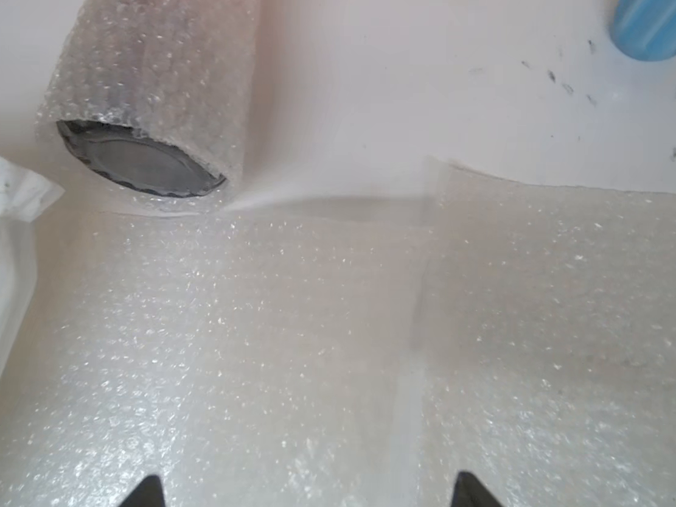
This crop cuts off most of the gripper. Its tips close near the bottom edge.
(1) Compute the lateral displacement of the bubble wrap located at (647, 338) from the center of the fingertips. Answer in centimetres. No need to be exact.
Solution: 21cm right.
(2) how far in front of the tool tip is the bubble wrap located at (647, 338), along the approach
Answer in centimetres. No need to be exact.
Solution: ~14cm.
